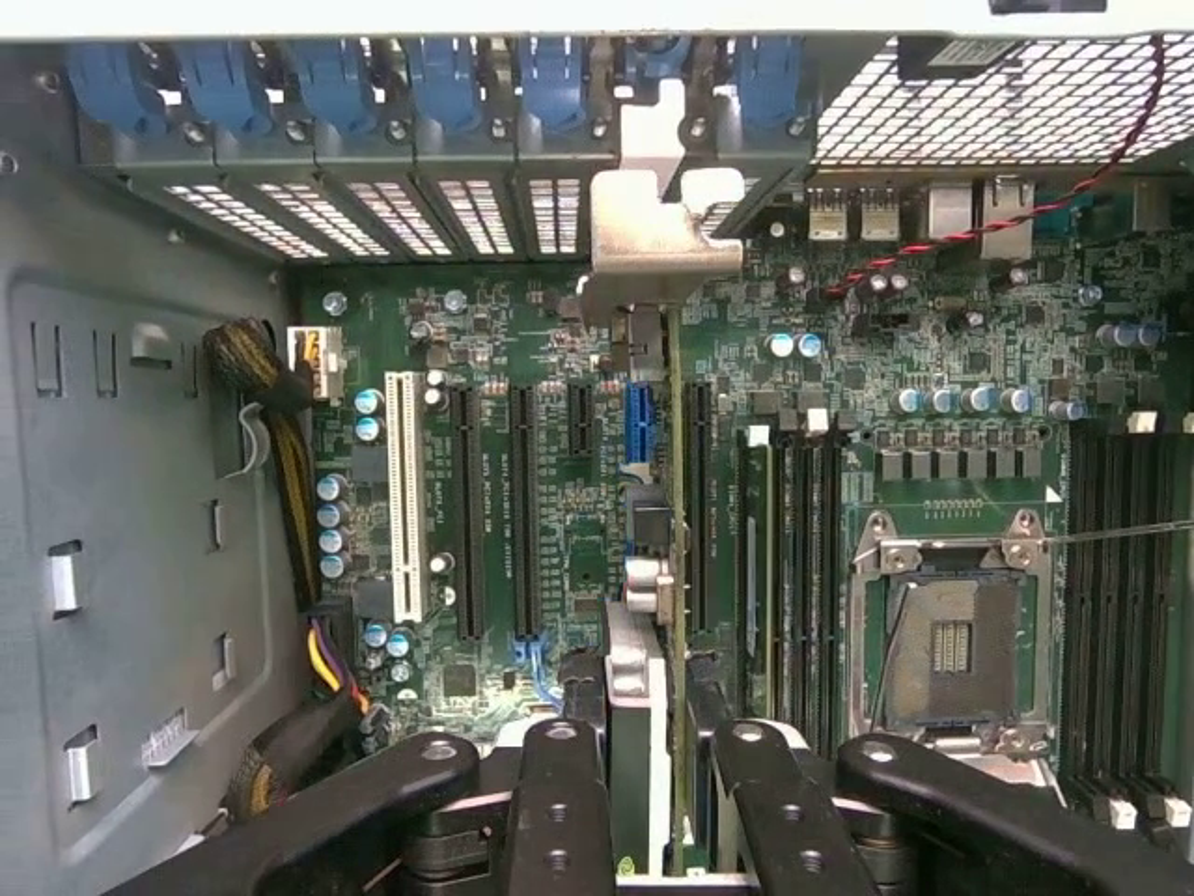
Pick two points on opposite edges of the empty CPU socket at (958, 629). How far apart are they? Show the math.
Physical span ≈ 7.7 cm
Opposite edges: (851, 629), (1053, 629)
Apparent span = 1053 - 851 = 202 px
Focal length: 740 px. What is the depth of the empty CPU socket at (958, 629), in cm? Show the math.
Distance from the camera = focal length · physical span / apparent span = 740 · 7.7 / 202 = 28.2 cm
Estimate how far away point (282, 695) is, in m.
0.243
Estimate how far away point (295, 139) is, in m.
0.147
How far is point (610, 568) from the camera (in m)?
0.265
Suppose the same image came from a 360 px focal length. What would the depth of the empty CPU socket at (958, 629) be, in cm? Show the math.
Distance from the camera = focal length · physical span / apparent span = 360 · 7.7 / 202 = 13.7 cm
